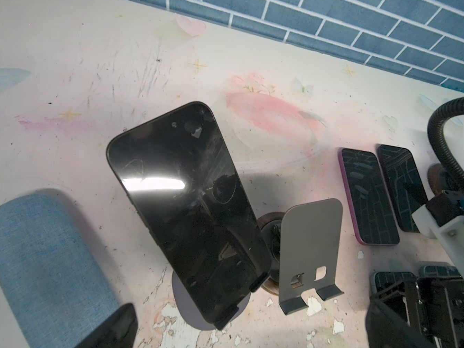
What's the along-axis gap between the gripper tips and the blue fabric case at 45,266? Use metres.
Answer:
~0.084 m.
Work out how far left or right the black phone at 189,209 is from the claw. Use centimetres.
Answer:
3.9 cm to the left.
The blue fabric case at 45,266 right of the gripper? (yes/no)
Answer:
No.
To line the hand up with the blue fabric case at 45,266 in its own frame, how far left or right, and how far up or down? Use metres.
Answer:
0.170 m to the left, 0.062 m down.
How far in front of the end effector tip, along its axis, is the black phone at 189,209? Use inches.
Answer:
~2.8 in.
